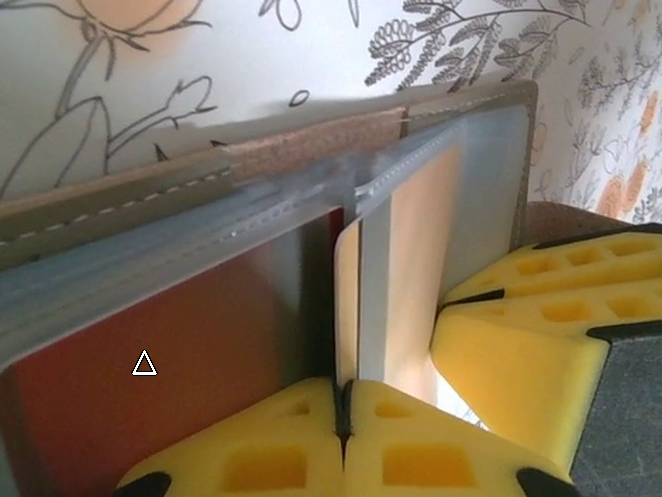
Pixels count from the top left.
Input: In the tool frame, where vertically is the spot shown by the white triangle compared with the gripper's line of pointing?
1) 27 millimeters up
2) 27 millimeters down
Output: 1) 27 millimeters up
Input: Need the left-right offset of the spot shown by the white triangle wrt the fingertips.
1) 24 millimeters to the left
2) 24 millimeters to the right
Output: 1) 24 millimeters to the left
